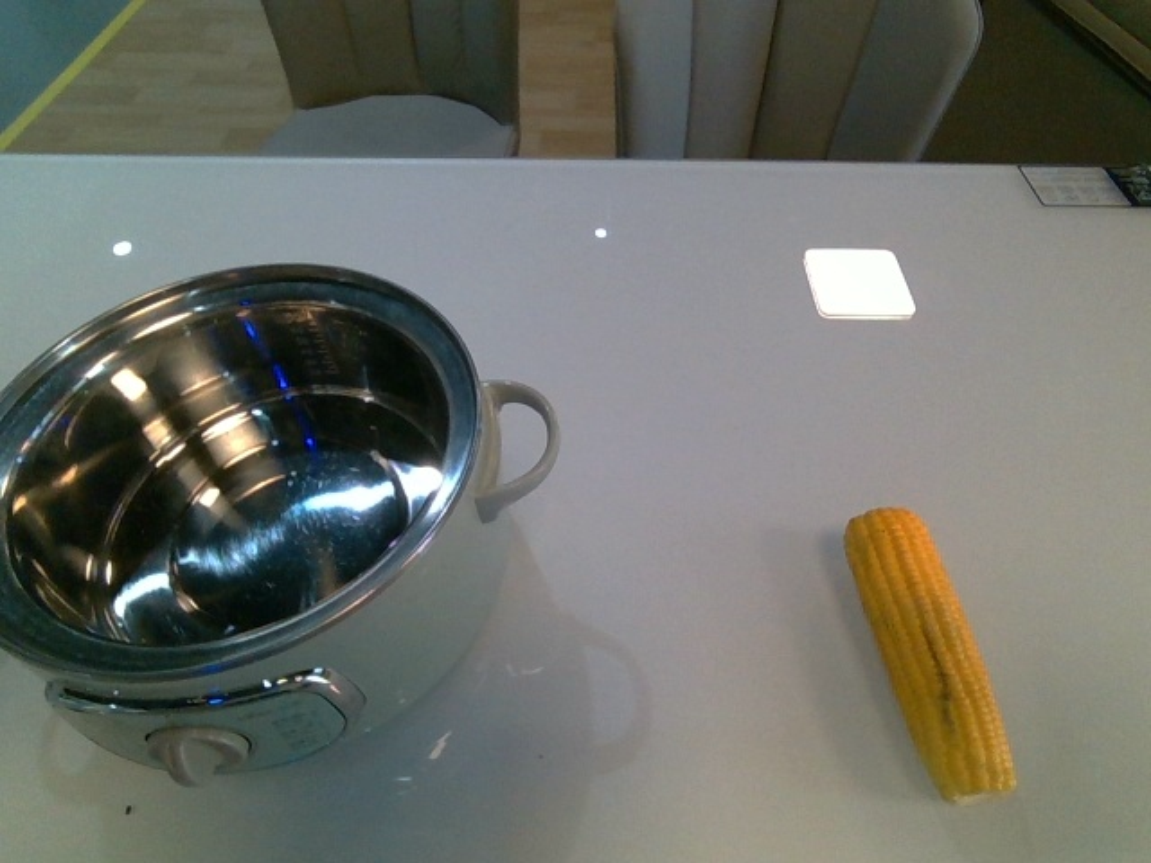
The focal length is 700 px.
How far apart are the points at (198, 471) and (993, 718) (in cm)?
45.9
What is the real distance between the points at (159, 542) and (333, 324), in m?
0.160
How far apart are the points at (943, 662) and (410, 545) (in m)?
0.277
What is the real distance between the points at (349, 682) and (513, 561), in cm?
13.7
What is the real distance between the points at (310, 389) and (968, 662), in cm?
37.7
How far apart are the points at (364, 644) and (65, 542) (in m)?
0.222
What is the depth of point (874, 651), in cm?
39.3
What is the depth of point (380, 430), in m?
0.450
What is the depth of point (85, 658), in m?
0.277
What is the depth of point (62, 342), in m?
0.370
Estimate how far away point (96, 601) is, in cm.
37.9
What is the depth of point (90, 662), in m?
0.277
